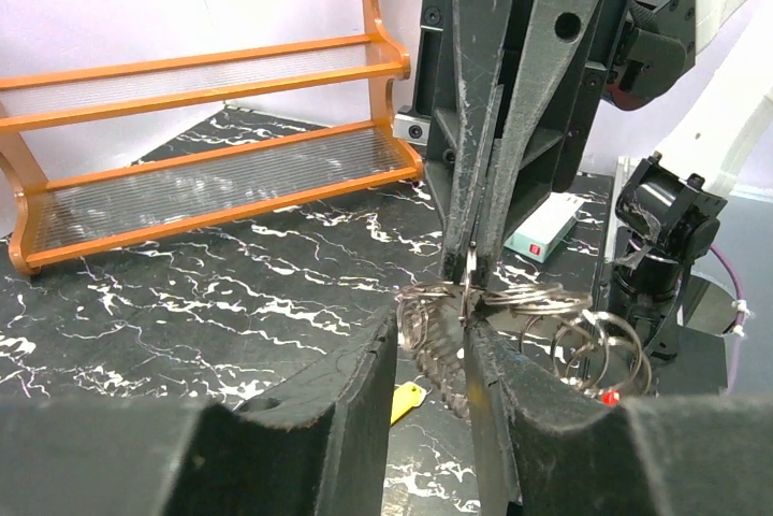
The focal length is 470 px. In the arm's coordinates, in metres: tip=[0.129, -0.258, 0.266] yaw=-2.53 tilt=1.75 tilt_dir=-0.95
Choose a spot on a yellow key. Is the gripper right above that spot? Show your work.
Yellow key: at (411, 392)
Going straight down, the gripper lands: below the picture
Offset right in the picture ≈ -0.011 m
Offset up in the picture ≈ 0.142 m
Picture right, in the arm's axes = (cos(yaw), sin(yaw)) = (cos(-2.53), sin(-2.53)) = (-0.819, -0.574)
Picture up, in the arm's axes = (-sin(yaw), cos(yaw)) = (0.574, -0.819)
Move = offset right × picture right + offset up × picture up = -0.011 × (-0.819, -0.574) + 0.142 × (0.574, -0.819) = (0.091, -0.110) m
Goal = tip + move = (0.129, -0.258) + (0.091, -0.110) = (0.220, -0.368) m
Length of the move = √(0.091² + (-0.110)²) = 0.143 m
Lined up (within 0.02 m)? 0.143 ≥ 0.02, so no
